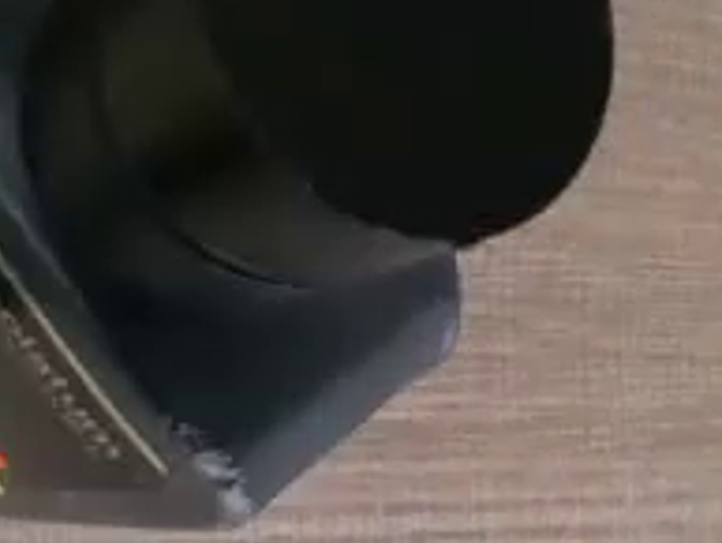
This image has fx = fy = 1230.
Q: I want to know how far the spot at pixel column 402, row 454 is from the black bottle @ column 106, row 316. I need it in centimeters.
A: About 12.9 centimeters apart.
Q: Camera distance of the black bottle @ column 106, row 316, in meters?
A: Its depth is about 0.109 meters.
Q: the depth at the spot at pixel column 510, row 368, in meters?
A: Looks like 0.245 meters.
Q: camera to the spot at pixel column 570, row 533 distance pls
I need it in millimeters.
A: Its depth is about 247 millimeters.
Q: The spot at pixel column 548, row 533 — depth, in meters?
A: It's 0.244 meters away.
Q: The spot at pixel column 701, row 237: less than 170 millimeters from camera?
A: no
